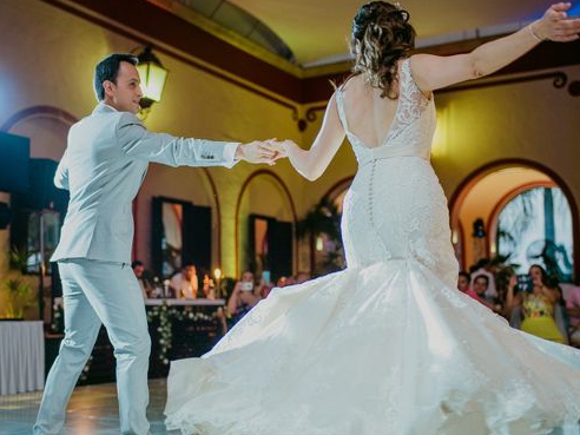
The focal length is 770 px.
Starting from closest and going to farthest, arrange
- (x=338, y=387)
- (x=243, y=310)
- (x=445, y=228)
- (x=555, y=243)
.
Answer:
(x=338, y=387), (x=445, y=228), (x=243, y=310), (x=555, y=243)

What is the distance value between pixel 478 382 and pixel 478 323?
29 centimetres

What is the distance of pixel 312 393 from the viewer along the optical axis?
7.26ft

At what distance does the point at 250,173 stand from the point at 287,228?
156 centimetres

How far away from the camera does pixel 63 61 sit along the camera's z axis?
10005 mm

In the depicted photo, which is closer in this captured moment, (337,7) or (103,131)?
(103,131)

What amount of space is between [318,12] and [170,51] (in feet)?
7.83

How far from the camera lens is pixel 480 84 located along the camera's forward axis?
14151 millimetres

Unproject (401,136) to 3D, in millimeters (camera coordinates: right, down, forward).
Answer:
(381, -278, 2669)

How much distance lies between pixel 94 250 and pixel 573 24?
212cm

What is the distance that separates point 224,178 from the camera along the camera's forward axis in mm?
12998

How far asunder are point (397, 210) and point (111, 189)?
4.80 ft

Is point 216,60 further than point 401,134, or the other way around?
point 216,60

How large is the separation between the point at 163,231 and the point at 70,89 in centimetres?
258

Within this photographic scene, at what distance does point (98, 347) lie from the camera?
8.25 m

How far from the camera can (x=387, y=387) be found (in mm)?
2154

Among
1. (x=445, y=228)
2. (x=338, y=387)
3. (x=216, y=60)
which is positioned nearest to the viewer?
(x=338, y=387)

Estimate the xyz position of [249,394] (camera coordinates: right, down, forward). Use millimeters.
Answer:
(-123, 534, 2319)

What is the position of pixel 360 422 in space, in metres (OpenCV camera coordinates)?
(0.19, 0.56, 2.09)

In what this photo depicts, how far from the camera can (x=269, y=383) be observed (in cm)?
232

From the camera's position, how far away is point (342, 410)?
2138mm

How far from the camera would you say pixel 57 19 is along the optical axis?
9943 millimetres

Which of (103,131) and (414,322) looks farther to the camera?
(103,131)
